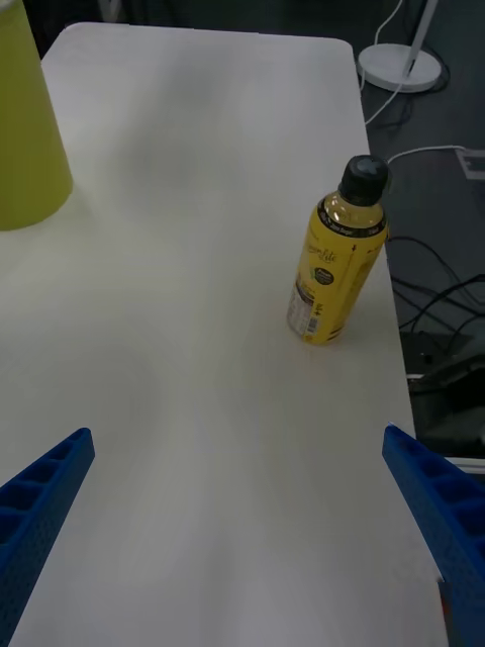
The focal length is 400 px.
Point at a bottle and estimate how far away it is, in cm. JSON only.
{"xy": [344, 237], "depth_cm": 30.2}
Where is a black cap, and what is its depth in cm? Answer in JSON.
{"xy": [363, 180], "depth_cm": 27.3}
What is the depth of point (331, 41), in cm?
81.6
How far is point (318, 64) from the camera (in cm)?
76.6
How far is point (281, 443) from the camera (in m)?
0.379
